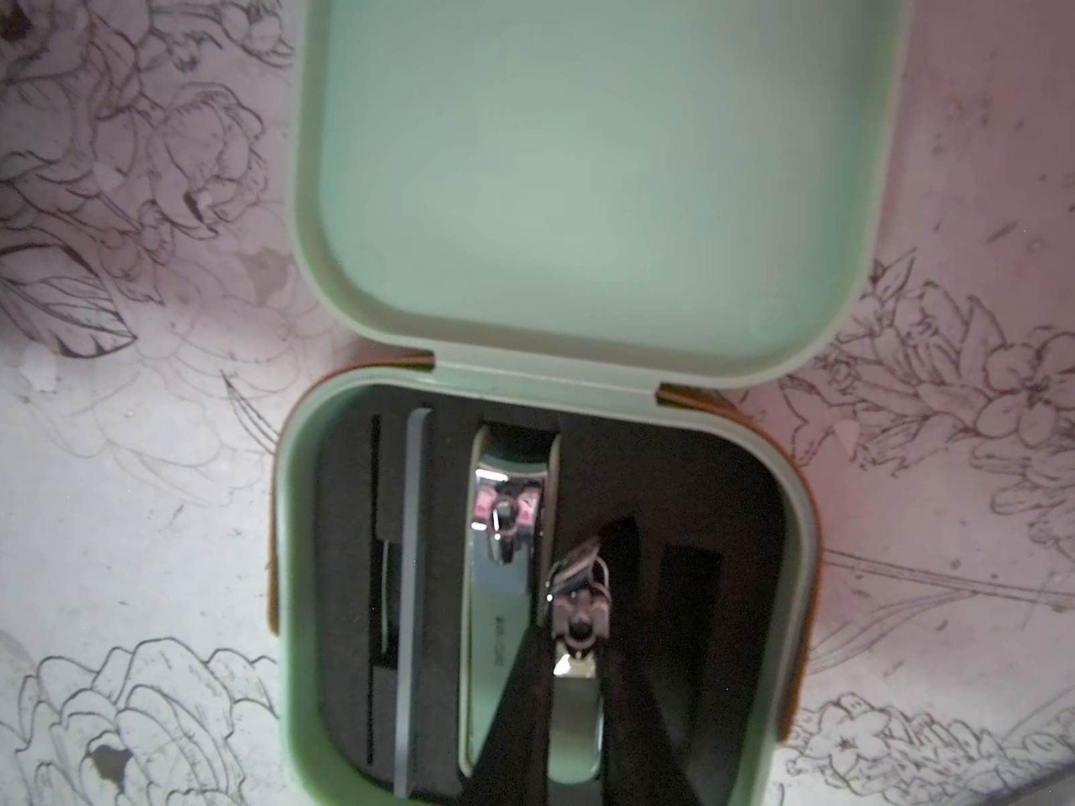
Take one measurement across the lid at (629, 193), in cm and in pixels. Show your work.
True span ≈ 11.9 cm
Edge pixels: (291, 193), (879, 193)
Apparent span = 879 − 291 = 588 px
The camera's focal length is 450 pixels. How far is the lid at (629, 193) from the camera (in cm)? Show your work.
Depth = focal length × true span ÷ apparent span = 450 × 11.9 ÷ 588 = 9.1 cm
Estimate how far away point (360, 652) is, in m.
0.105
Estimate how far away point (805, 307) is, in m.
0.092
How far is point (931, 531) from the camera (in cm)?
9.9
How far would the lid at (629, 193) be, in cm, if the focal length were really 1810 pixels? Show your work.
Depth = focal length × true span ÷ apparent span = 1810 × 11.9 ÷ 588 = 36.6 cm
